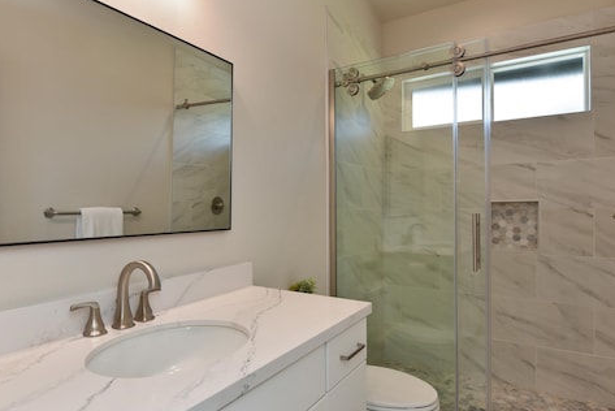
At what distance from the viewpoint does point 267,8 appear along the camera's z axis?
5.69 feet

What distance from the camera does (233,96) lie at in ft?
4.97

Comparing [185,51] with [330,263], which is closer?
[185,51]

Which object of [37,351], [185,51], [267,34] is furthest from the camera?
[267,34]

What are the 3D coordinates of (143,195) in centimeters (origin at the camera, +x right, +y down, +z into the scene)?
(-52, -3, 116)

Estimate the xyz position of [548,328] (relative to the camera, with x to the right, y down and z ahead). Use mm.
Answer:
(1573, 809, 2551)

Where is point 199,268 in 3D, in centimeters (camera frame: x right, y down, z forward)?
(-39, 23, 133)

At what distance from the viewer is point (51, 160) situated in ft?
3.07

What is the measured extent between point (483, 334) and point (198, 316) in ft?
5.34

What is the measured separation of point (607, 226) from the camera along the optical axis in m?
2.40

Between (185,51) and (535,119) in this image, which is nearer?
(185,51)

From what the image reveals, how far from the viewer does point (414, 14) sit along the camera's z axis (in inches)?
117

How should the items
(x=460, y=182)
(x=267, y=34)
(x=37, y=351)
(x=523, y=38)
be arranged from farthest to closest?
(x=523, y=38) > (x=460, y=182) > (x=267, y=34) > (x=37, y=351)

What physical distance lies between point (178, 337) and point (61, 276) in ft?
1.15

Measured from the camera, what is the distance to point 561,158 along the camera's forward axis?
2521 mm

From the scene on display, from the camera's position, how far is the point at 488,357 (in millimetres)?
2041

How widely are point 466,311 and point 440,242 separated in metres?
0.39

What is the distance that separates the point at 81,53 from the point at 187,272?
74 centimetres

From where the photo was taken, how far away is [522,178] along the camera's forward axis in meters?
2.62

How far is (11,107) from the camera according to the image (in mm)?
858

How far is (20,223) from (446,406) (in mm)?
2065

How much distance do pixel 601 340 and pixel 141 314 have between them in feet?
8.90

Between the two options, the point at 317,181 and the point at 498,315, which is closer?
the point at 317,181
